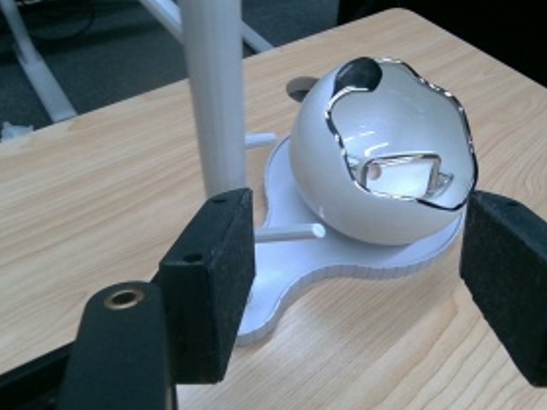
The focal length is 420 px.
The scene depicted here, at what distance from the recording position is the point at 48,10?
1767mm

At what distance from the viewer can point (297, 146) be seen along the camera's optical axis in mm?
274

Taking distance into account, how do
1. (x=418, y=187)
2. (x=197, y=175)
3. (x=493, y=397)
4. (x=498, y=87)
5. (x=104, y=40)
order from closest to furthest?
(x=493, y=397) < (x=418, y=187) < (x=197, y=175) < (x=498, y=87) < (x=104, y=40)

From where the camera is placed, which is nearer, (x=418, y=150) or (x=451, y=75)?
(x=418, y=150)

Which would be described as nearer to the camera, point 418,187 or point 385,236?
point 385,236

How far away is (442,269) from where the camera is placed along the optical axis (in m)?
0.312

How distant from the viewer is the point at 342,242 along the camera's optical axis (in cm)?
30.8

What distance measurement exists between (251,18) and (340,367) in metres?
1.803

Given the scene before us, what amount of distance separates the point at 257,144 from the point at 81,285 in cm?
16.8

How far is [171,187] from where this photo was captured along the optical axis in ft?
1.167

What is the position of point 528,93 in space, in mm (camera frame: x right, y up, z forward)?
(302, 133, 469)

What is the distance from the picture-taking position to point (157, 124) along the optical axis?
0.404 m

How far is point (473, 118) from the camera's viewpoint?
432 millimetres

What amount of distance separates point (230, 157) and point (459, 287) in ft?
0.707

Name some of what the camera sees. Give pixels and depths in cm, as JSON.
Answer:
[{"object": "white stand", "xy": [334, 265], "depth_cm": 29.7}]

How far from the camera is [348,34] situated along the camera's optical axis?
0.529 meters

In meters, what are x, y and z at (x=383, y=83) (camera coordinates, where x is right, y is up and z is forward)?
(0.084, 0.092, 0.313)

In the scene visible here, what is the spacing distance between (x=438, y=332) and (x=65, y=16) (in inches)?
75.72
